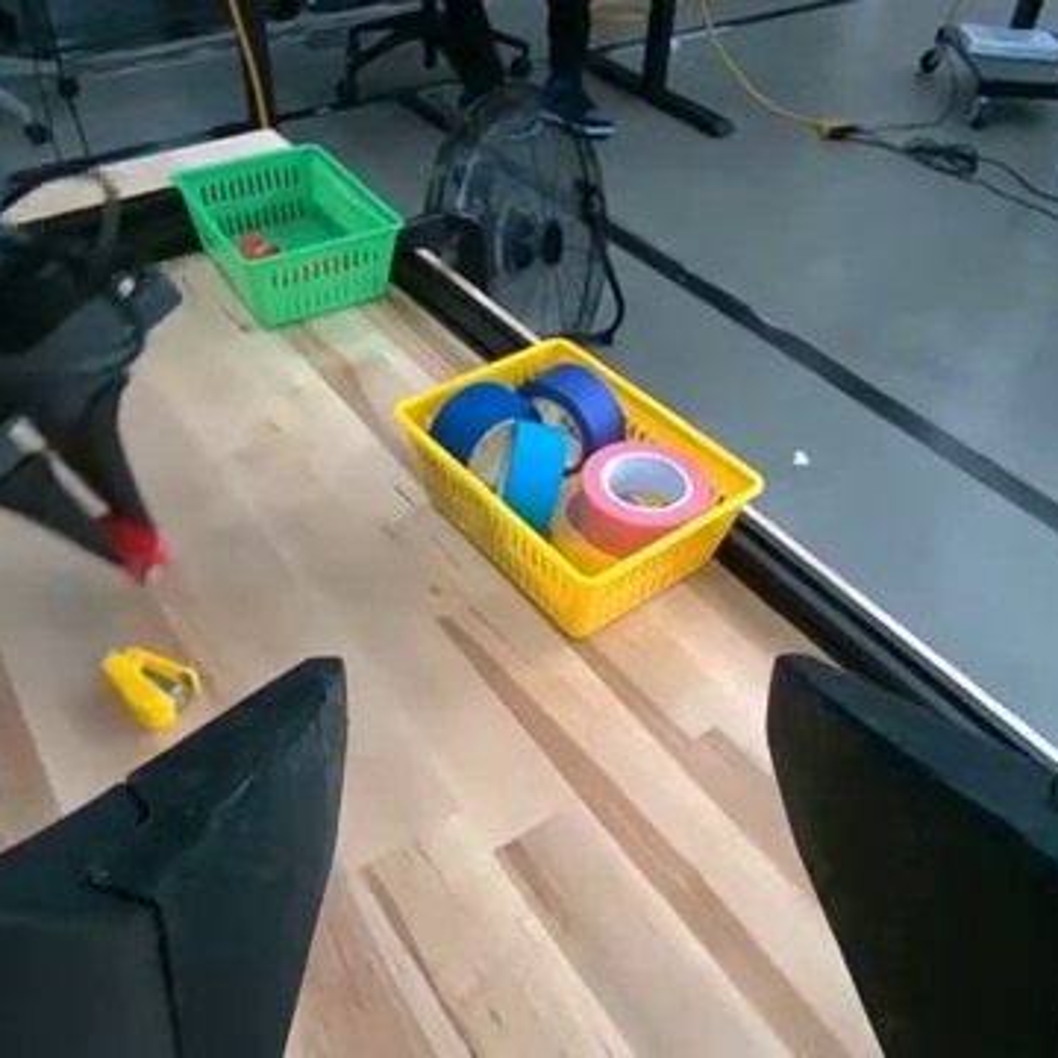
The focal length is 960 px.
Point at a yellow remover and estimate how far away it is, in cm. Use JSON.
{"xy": [148, 683], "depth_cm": 40.5}
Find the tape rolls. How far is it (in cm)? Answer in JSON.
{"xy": [568, 454], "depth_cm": 46.9}
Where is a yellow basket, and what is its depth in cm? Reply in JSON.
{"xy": [553, 574], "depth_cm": 42.0}
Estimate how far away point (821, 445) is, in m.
1.933
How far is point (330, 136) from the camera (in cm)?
294.3
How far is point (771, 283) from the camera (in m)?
2.400
